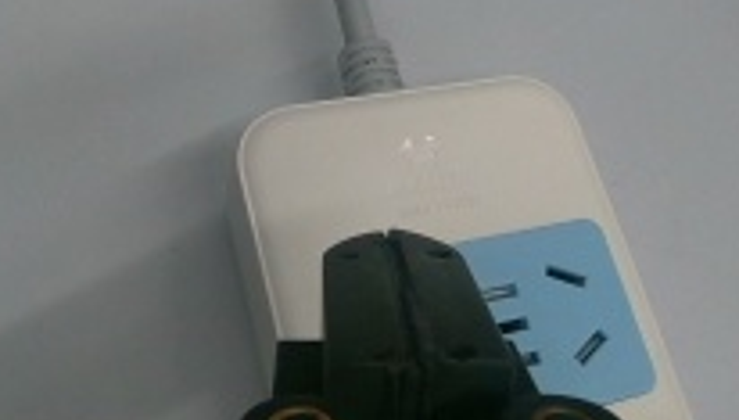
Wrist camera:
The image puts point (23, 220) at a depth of 15.6 cm.
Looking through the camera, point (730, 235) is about 19.5 cm away.
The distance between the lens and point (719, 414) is 17.6 cm.
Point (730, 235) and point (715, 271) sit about 1.1 cm from each other.
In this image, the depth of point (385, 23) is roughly 19.6 cm.
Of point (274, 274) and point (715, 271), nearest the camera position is point (274, 274).
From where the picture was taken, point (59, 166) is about 16.2 cm away.
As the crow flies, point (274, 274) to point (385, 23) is 8.6 cm.
